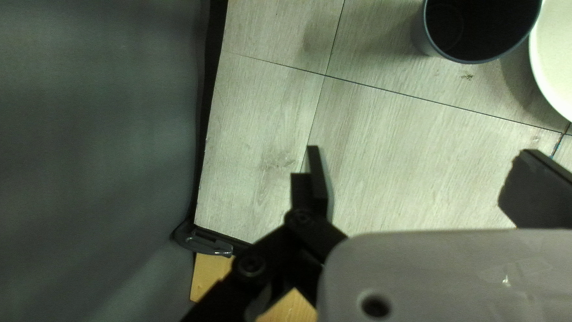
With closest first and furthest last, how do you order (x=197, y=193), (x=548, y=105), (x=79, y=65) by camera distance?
(x=79, y=65)
(x=548, y=105)
(x=197, y=193)

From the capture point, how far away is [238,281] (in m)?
0.092

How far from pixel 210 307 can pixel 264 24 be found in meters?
0.423

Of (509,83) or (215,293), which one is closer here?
(215,293)

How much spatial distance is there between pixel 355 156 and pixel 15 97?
1.253 ft

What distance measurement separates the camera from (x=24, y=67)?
0.262 meters

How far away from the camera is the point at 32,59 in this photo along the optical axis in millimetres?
267

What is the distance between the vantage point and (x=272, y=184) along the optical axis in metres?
0.502

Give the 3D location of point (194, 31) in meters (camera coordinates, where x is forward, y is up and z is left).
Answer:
(0.459, 0.185, 0.128)

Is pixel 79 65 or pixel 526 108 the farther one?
pixel 526 108

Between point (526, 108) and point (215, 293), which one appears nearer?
point (215, 293)

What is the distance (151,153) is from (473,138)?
1.398 feet

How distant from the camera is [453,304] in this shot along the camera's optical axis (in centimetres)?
6.4

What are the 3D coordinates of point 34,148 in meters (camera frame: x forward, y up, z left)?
(0.282, 0.011, 0.220)

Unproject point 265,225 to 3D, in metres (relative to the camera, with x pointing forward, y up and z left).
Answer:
(0.523, -0.105, 0.030)

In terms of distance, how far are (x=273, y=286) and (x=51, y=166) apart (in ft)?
0.967

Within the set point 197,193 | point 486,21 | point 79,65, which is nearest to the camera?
point 79,65

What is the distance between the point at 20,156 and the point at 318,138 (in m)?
0.338

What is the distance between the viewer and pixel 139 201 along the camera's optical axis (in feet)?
1.399

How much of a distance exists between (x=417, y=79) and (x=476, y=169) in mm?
146

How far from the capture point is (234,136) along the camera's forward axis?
1.625 feet

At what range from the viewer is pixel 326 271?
7.6 cm

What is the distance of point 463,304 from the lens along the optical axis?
6.4 cm
